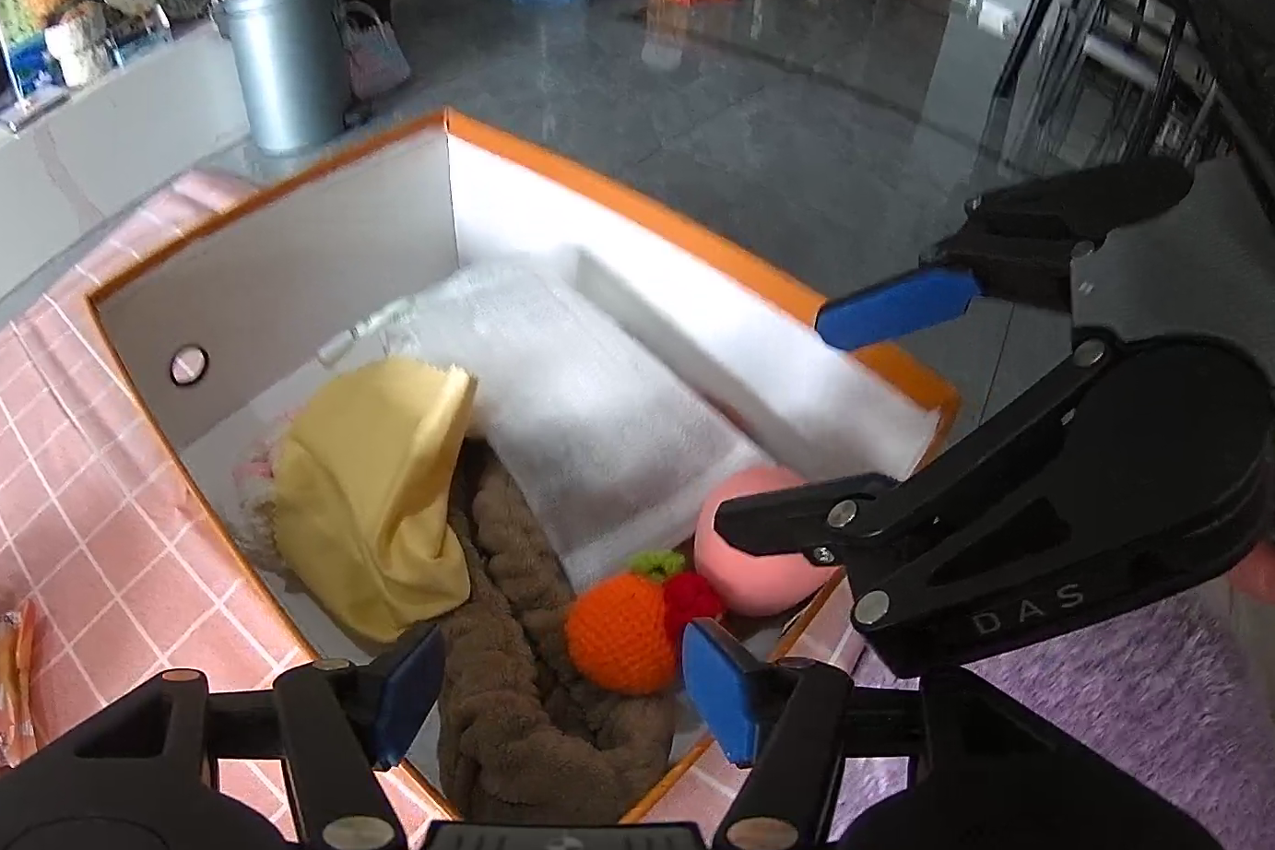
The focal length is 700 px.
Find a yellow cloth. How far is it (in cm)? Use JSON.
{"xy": [374, 501], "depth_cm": 22.9}
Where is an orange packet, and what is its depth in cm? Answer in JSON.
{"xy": [10, 685], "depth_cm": 22.0}
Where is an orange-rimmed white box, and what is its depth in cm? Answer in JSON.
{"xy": [265, 315], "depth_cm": 31.4}
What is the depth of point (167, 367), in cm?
28.3
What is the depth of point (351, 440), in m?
0.238
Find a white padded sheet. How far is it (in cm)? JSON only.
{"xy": [579, 407], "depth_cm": 27.2}
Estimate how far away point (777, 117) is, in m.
1.476
